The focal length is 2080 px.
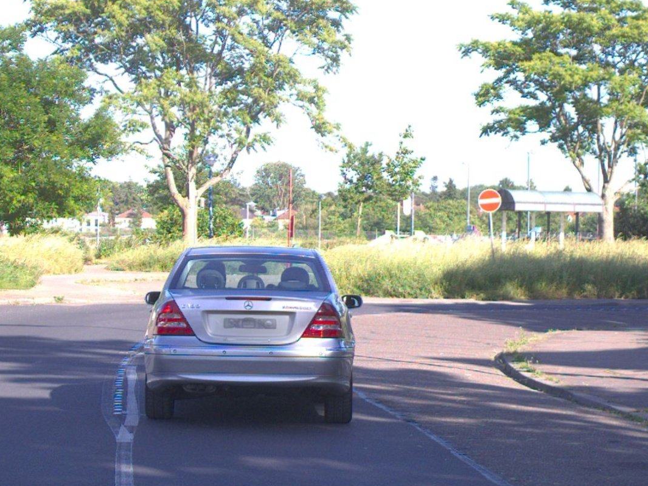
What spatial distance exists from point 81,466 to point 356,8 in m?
61.6

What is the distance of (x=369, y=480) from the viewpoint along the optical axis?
13.2 meters

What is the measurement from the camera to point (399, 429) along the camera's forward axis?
16652 mm

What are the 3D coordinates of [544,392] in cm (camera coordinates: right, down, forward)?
(225, 153, 2145)

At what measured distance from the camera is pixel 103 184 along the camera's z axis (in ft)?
165

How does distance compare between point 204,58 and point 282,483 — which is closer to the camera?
point 282,483

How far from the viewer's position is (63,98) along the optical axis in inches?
2030

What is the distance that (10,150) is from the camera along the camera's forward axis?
5094 cm

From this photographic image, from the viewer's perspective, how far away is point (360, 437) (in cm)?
1590

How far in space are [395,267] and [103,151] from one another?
9233 mm

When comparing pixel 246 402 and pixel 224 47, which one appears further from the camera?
pixel 224 47

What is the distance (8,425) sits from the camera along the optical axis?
16311mm

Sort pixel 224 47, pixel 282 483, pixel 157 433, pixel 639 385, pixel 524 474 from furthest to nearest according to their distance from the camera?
1. pixel 224 47
2. pixel 639 385
3. pixel 157 433
4. pixel 524 474
5. pixel 282 483

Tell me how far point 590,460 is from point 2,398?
6.41 meters

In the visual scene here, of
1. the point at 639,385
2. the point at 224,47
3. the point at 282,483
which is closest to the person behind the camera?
the point at 282,483

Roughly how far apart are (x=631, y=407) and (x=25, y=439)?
6.45 metres

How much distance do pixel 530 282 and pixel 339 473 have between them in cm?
4011

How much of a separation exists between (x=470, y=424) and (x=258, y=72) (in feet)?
201

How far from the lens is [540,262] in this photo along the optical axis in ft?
177

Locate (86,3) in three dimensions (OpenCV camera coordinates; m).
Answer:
(-8.20, -8.21, 71.66)

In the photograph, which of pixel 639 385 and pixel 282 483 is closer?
pixel 282 483

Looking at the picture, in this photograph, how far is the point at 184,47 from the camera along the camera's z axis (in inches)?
3046

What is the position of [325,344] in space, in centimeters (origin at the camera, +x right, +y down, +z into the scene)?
(1, 76, 1567)
